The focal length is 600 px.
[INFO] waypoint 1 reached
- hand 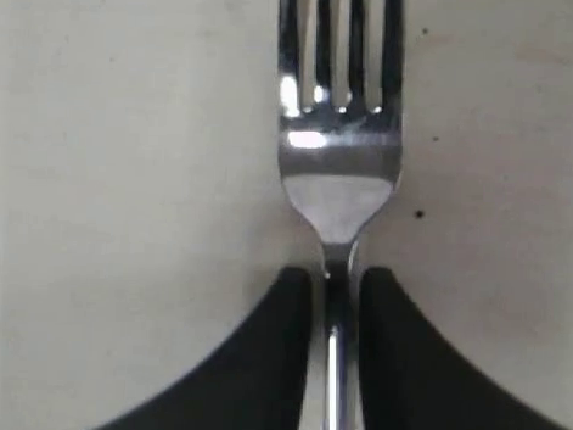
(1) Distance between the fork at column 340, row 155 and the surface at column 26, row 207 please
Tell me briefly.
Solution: Best guess: 0.07 m.
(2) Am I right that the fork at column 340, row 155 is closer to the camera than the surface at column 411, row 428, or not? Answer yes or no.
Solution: no
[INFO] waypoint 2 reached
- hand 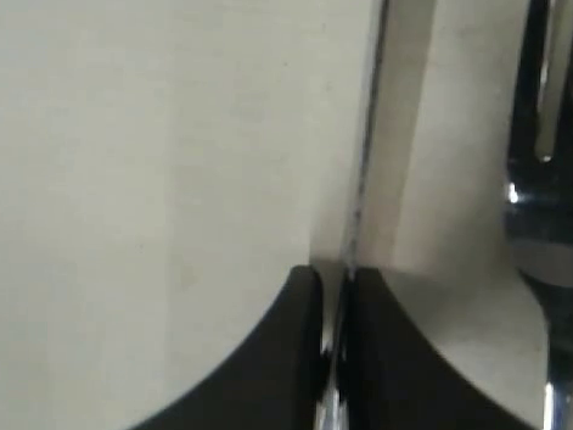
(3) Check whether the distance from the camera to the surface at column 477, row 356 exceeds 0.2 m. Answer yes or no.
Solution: no
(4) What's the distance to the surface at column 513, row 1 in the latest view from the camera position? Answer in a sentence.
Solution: The surface at column 513, row 1 in the latest view sits about 0.10 m away.
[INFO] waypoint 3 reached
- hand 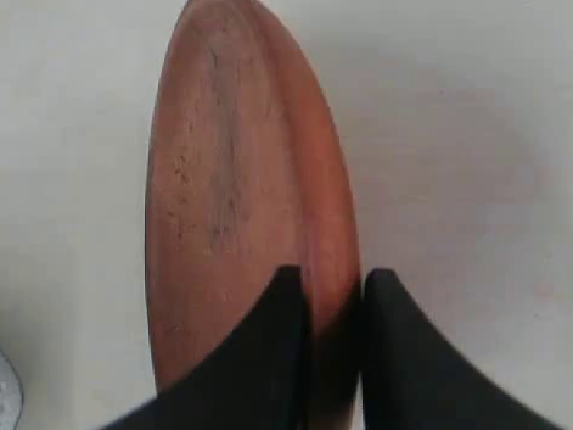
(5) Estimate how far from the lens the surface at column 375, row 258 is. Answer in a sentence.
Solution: It's roughly 0.20 m from the lens.
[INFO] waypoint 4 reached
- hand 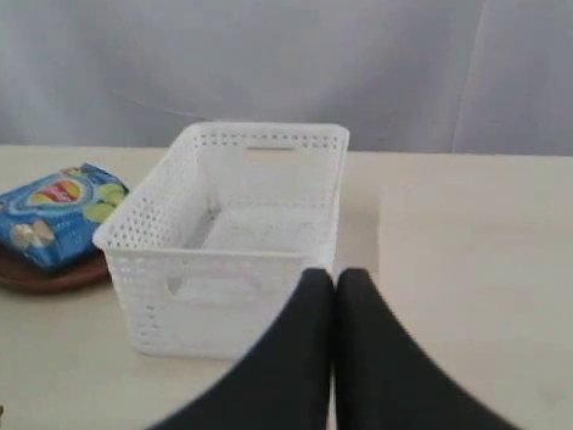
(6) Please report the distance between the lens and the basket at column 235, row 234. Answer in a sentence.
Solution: It's about 0.55 m away.
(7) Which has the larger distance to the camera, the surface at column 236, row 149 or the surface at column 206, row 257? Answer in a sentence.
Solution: The more distant is the surface at column 236, row 149.
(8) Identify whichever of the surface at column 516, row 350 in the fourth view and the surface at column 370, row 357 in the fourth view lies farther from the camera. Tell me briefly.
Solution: The surface at column 516, row 350 in the fourth view.
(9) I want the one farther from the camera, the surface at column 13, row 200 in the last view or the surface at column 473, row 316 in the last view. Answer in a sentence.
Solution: The surface at column 13, row 200 in the last view is further.
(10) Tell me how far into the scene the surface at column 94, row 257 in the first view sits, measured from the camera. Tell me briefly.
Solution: Roughly 0.13 m.
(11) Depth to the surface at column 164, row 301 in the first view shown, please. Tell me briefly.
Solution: About 0.13 m from the camera.
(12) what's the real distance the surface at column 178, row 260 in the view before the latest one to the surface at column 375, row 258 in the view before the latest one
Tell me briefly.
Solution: Around 0.06 m.
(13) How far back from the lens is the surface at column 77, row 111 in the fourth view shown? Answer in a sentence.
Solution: I'd estimate 1.08 m.
